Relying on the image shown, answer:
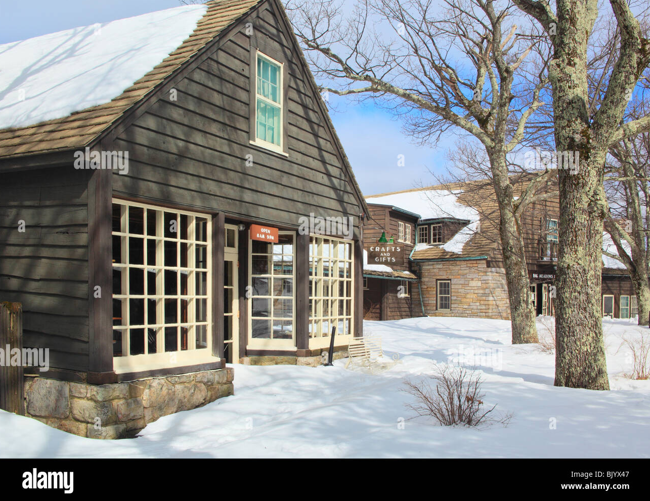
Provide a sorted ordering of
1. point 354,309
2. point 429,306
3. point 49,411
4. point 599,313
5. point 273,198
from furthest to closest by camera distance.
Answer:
point 429,306 → point 354,309 → point 273,198 → point 599,313 → point 49,411

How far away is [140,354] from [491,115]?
41.4 ft

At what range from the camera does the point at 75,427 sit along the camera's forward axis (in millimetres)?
6471

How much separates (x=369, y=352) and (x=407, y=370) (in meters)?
1.69

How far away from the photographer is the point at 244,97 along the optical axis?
946 cm

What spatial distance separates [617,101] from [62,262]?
8.23m

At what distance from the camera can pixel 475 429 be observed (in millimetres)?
5777

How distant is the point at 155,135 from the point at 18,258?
2.42 m

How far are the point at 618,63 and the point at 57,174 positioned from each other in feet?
26.7

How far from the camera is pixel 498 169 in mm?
15694

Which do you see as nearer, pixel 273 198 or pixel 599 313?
pixel 599 313

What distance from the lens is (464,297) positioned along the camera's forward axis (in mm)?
26930

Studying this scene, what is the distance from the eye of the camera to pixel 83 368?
21.5 feet

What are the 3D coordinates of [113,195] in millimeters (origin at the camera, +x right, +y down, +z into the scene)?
(-2686, -699, 6855)

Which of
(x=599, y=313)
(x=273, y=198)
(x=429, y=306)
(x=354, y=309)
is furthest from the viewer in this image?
(x=429, y=306)

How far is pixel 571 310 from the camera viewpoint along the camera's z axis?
832 centimetres

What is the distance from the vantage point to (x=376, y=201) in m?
34.1

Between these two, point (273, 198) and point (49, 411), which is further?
point (273, 198)

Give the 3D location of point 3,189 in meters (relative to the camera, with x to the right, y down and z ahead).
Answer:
(-4.33, -0.82, 7.27)

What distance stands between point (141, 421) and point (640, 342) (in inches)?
513

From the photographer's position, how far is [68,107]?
291 inches

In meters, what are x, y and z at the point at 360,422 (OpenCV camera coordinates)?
(0.42, 2.03, 6.39)

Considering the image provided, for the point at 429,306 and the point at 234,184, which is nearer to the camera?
the point at 234,184
